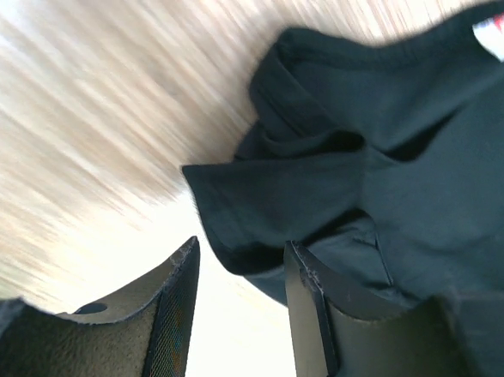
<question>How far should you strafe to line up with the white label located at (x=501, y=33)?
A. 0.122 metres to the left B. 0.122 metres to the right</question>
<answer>B</answer>
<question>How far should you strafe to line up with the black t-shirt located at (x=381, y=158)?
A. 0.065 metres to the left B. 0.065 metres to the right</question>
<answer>B</answer>
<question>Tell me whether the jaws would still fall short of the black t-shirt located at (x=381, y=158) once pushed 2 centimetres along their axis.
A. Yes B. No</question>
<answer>A</answer>
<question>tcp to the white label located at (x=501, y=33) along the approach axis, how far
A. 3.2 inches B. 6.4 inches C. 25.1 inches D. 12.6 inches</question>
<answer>A</answer>
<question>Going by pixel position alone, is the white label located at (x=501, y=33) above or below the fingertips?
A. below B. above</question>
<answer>B</answer>
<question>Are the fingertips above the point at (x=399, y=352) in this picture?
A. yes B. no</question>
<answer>A</answer>
